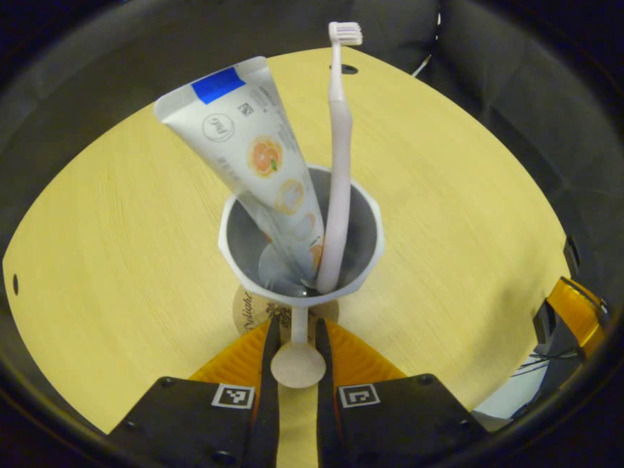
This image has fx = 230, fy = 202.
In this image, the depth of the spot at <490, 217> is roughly 21.7 cm.
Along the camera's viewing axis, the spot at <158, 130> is 26.1 cm out.
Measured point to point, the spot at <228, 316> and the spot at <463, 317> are 24.3 cm apart.
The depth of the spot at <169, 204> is 22.1 cm.
